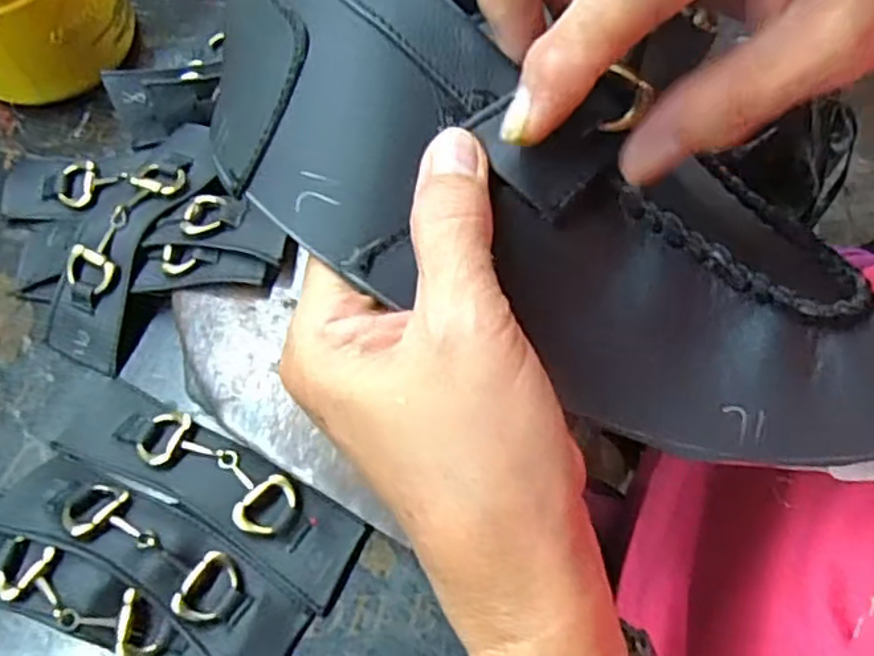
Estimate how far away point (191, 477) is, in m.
0.302
